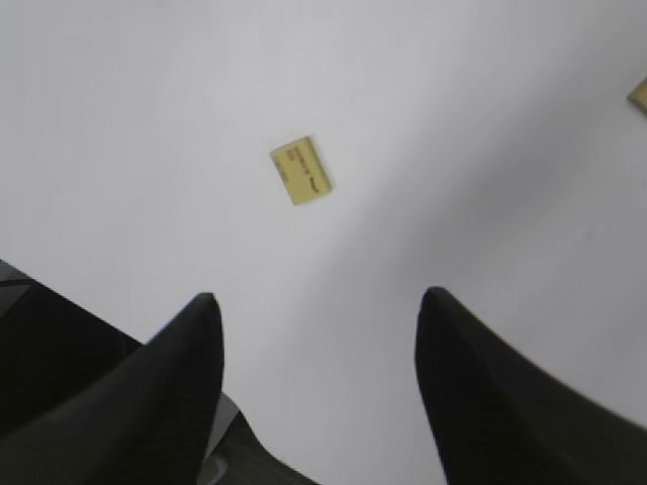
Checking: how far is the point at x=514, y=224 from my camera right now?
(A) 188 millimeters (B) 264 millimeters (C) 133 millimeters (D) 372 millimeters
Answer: B
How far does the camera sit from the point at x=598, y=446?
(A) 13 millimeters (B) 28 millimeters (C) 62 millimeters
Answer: C
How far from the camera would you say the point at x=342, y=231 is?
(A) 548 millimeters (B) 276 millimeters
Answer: B
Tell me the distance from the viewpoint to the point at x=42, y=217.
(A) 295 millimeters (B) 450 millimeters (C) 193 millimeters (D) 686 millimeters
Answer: A
